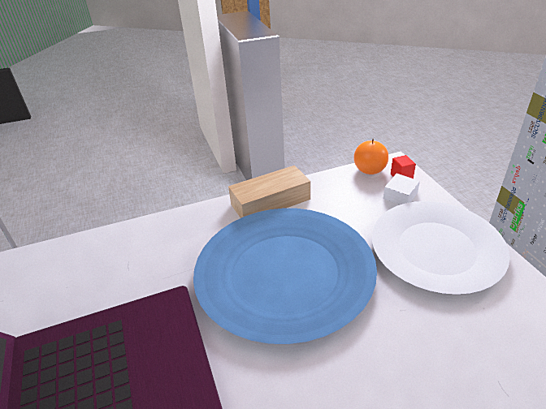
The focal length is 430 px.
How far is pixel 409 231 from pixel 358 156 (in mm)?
183

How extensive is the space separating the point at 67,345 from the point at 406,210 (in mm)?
524

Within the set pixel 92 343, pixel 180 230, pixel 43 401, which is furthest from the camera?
pixel 180 230

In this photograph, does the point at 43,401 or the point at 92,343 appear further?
the point at 92,343

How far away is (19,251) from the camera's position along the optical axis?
2.310 ft

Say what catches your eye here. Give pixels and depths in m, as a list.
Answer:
- block (400, 189): 0.733 m
- plate (284, 276): 0.624 m

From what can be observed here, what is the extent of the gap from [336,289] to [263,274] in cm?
10.8

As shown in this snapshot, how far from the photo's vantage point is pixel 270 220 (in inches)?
27.94

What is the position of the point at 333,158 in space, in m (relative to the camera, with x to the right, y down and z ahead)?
(0.346, -0.261, 2.444)

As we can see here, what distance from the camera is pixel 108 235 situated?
0.72 meters

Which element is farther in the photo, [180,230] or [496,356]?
[180,230]

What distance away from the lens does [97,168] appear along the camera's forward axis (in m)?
2.48

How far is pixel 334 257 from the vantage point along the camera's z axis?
647 mm

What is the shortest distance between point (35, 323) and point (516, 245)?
107.4 centimetres

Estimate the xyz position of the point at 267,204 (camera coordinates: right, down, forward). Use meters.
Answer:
(-0.008, 0.001, 0.729)

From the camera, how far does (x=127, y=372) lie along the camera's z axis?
51.3 centimetres

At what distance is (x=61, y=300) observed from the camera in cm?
62.1

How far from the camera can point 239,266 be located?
645mm
